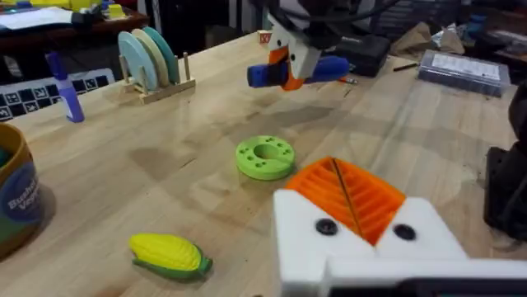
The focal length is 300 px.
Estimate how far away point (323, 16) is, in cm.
37.6
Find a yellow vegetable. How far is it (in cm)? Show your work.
Location: (167, 254)
Endpoints: (129, 244), (209, 268)
Size in the image = √((209 - 129)² + (268 - 244)²) = 84 px
True size ≈ 8.8 cm
Depth = focal length × true size / size in the image = 300 × 8.8 / 84 = 31.4 cm
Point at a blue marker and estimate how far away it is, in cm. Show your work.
Location: (67, 90)
Endpoints: (53, 52), (77, 122)
Size in the image = √((77 - 53)² + (122 - 52)²) = 74 px
True size ≈ 11.7 cm
Depth = focal length × true size / size in the image = 300 × 11.7 / 74 = 47.4 cm
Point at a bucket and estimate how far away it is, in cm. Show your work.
Location: (20, 203)
Endpoints: (21, 134), (21, 244)
Size in the image = 244 - 134 = 110 px
True size ≈ 11.7 cm
Depth = focal length × true size / size in the image = 300 × 11.7 / 110 = 31.9 cm
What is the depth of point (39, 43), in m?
1.207
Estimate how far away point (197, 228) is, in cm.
35.5
